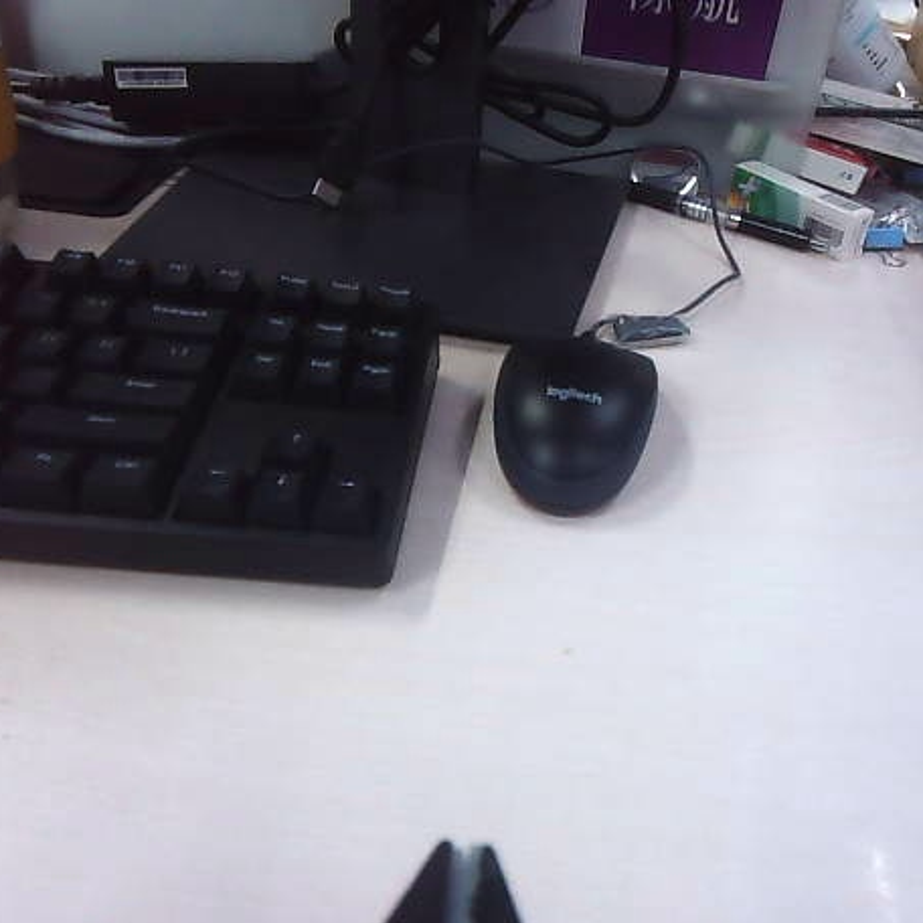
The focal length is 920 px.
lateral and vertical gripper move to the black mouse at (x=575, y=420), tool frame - 15 mm to the right; 57 mm down
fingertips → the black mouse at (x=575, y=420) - 238 mm
